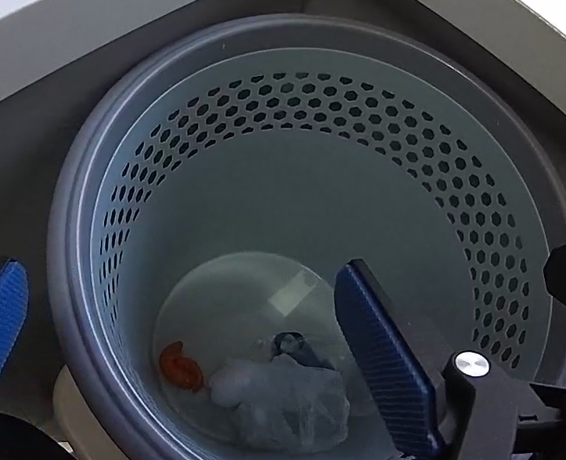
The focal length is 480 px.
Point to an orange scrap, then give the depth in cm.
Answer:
(180, 368), 39.5 cm

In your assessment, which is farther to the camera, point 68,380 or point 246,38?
point 68,380

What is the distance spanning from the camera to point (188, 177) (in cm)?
31.3

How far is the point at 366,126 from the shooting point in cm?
32.3

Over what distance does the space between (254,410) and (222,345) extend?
6.9 cm

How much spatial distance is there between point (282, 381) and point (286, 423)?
3.7 cm

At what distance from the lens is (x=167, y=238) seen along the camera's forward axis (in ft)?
1.132

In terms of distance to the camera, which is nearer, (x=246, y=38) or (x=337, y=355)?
(x=246, y=38)

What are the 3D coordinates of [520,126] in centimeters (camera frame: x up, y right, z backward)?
(5.3, 14.4, -25.6)

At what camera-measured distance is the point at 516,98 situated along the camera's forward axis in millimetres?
258

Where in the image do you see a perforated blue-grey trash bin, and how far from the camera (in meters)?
[481,177], 0.291 meters

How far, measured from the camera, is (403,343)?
3.45 inches

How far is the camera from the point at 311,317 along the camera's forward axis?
0.454m

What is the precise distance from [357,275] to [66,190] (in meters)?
0.129

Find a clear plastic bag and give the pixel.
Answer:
(284,404)

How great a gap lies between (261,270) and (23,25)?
1.148 ft

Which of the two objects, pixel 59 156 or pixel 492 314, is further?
pixel 492 314

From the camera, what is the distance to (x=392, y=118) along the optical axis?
12.20 inches

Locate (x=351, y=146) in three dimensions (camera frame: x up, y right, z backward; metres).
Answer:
(0.058, 0.050, -0.339)

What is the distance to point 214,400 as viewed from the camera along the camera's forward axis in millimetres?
392
